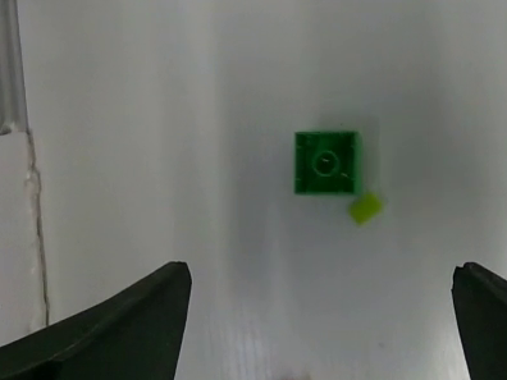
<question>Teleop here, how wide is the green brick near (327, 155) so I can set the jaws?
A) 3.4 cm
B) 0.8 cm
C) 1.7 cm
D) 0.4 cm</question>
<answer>A</answer>
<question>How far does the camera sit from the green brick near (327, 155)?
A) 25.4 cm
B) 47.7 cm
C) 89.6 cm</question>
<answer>A</answer>
